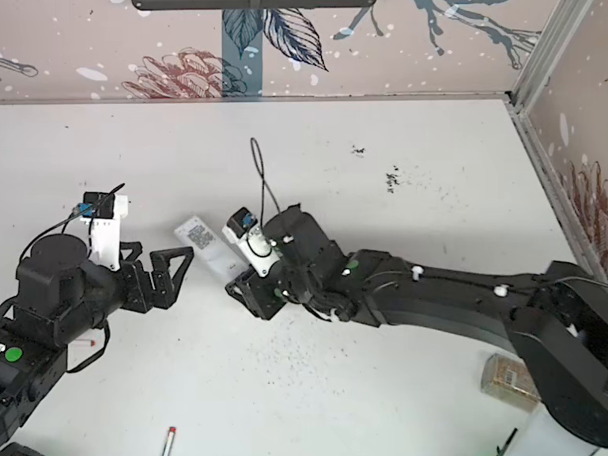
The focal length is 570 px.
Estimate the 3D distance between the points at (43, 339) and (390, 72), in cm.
93.6
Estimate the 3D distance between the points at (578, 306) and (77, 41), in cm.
98.7
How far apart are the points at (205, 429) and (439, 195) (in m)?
0.598
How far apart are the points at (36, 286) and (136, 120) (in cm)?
71.4
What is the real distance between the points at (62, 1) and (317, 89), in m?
0.567
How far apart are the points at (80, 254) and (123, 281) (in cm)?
10.5
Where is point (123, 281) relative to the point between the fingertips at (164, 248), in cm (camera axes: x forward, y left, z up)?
-9.1, 4.0, -2.4
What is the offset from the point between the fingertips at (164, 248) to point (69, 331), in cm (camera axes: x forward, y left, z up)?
-15.4, 8.8, -6.3
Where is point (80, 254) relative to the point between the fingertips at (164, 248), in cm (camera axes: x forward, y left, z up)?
-17.9, 7.1, 2.4
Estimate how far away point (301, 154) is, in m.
1.152
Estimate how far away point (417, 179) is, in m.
1.106
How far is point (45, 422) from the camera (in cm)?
83.2
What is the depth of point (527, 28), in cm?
115.3
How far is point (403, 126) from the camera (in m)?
1.217
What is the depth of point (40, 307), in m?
0.573
